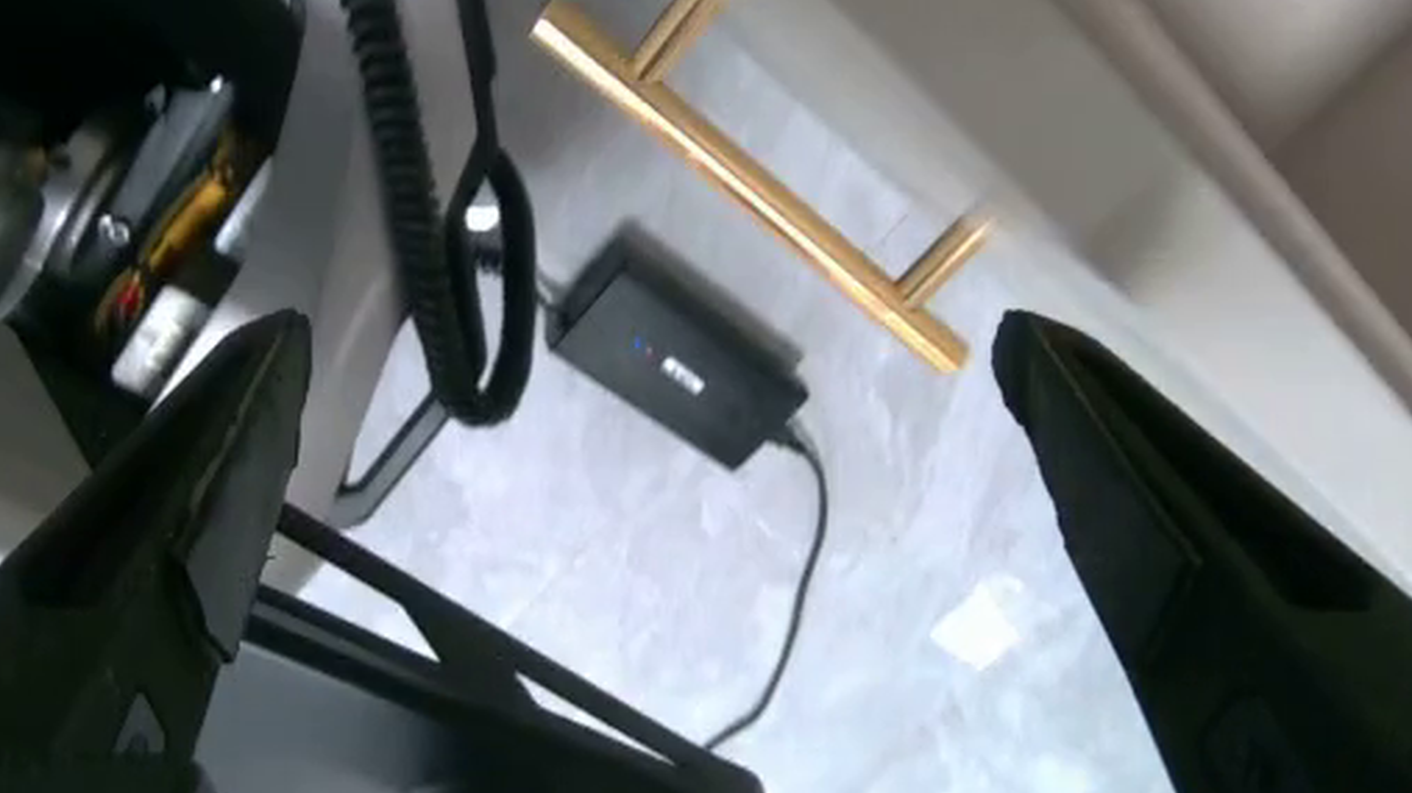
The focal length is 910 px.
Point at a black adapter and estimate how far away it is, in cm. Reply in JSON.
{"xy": [661, 340], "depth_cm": 77.3}
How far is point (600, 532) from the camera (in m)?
0.91
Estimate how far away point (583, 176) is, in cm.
70.2
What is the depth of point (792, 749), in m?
1.14
